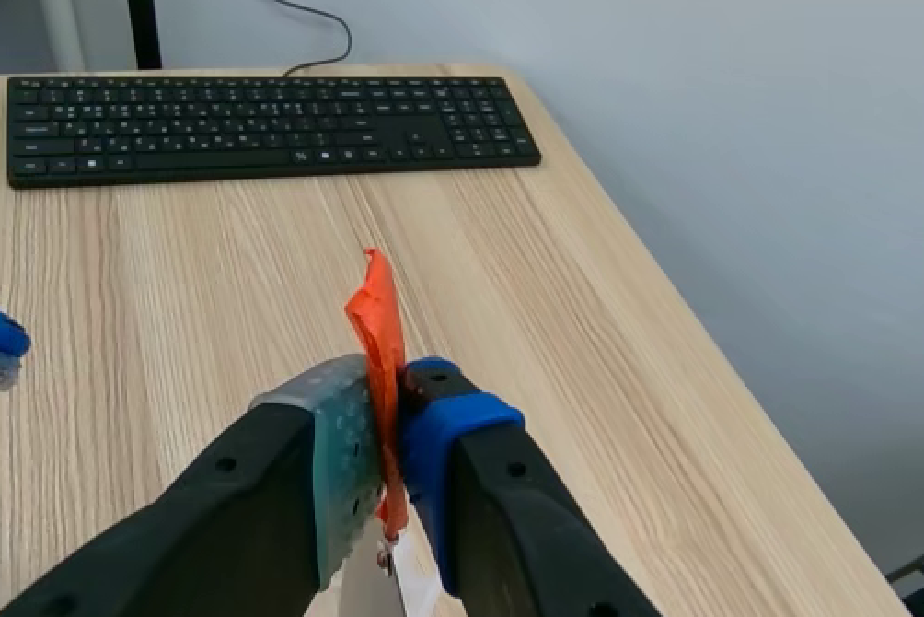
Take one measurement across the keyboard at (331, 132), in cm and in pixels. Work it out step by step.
Physical size ≈ 40.9 cm
Edges: (8, 132), (529, 132)
Size in pixels = 529 − 8 = 521 px
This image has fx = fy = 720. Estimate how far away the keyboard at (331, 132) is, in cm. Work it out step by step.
Depth = focal length × physical size ÷ size in pixels = 720 × 40.9 ÷ 521 = 56.5 cm
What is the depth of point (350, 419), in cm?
11.4
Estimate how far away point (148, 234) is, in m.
0.495
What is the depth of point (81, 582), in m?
0.067
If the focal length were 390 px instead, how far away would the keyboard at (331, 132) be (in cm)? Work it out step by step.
Depth = focal length × physical size ÷ size in pixels = 390 × 40.9 ÷ 521 = 30.6 cm
